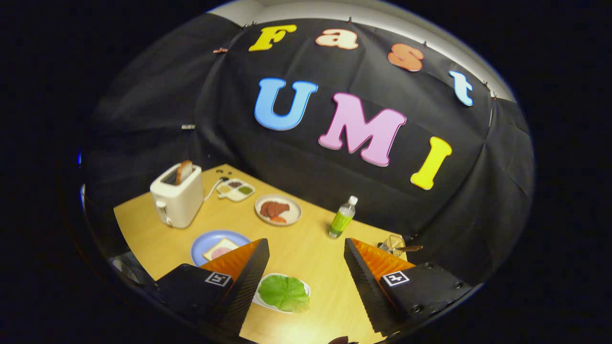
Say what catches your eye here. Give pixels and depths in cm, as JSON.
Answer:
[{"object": "white tray", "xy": [306, 288], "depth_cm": 33.8}, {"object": "bottle", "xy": [341, 220], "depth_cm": 53.8}, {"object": "table", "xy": [311, 260], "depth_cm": 45.4}]

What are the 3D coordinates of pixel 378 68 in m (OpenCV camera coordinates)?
(0.319, -0.590, 0.502)

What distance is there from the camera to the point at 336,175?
2.558ft

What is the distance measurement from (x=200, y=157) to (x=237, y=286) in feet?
4.135

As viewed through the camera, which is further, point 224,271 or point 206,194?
point 206,194

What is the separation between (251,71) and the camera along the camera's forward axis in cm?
65.9

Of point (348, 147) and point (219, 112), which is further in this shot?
point (219, 112)

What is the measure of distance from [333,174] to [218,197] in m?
0.574

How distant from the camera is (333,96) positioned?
2.049 feet

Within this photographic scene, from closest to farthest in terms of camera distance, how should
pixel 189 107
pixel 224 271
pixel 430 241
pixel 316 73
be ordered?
pixel 224 271 < pixel 316 73 < pixel 430 241 < pixel 189 107

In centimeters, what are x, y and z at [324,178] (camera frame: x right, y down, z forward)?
(7.5, 0.4, 80.5)

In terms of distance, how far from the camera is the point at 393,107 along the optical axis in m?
0.570

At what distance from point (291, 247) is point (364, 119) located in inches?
26.33

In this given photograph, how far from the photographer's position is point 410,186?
693 mm

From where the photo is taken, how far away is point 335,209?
862 mm

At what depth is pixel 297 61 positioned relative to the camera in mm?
580

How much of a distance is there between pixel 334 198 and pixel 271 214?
37.3 centimetres

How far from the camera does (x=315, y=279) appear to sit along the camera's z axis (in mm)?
381
